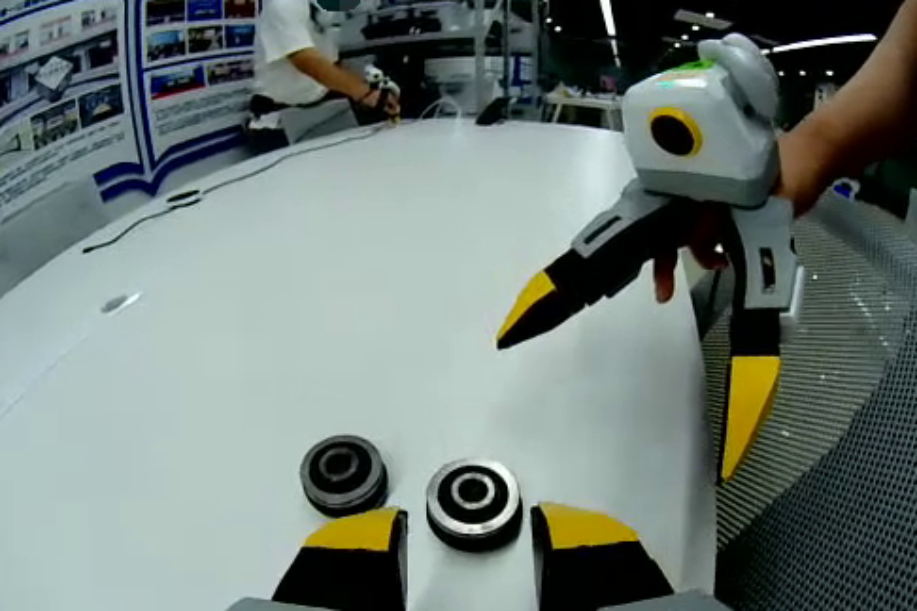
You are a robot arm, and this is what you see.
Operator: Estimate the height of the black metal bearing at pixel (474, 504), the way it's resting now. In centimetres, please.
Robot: It stands 2.2 cm high.
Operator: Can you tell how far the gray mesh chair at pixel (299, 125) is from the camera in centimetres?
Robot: I'd estimate 129.4 cm.
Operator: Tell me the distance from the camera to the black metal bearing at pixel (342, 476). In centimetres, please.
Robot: Close to 16.9 cm.
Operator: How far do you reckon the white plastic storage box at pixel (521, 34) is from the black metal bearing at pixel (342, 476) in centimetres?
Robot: Estimated: 345.7 cm.
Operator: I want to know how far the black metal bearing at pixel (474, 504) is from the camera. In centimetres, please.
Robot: Estimated at 15.8 cm.
